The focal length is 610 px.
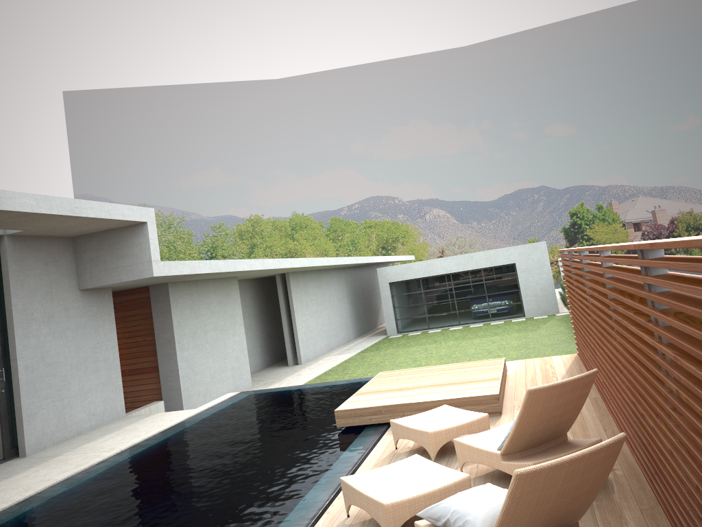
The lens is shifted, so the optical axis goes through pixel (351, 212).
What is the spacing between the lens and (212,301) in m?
14.7

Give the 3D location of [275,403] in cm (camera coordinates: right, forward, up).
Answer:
(-123, 989, -312)

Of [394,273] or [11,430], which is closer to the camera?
[11,430]

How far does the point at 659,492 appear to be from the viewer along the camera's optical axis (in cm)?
396

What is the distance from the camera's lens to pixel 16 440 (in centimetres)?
894

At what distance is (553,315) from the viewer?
2248 cm

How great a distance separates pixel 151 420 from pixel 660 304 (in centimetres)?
915

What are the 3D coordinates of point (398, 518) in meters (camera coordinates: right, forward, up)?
(0.32, 4.05, -2.04)

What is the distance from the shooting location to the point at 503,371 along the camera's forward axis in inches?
331

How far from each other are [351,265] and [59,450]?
609 inches

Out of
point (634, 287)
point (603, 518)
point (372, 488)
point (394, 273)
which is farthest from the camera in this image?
point (394, 273)

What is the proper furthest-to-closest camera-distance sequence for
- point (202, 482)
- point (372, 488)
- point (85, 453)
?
1. point (85, 453)
2. point (202, 482)
3. point (372, 488)

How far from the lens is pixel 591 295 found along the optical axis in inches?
254

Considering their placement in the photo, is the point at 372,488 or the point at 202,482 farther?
the point at 202,482

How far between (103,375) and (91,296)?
4.63ft

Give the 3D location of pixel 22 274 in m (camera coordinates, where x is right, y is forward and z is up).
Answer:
(-5.05, 9.33, -0.95)

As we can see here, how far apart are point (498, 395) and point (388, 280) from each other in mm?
18030

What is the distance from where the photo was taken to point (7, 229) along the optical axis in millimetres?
8733

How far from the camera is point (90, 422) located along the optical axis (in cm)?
1011

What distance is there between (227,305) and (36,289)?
20.6 ft

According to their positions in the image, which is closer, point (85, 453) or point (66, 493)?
point (66, 493)

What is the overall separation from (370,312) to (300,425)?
2088 centimetres

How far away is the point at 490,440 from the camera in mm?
5123
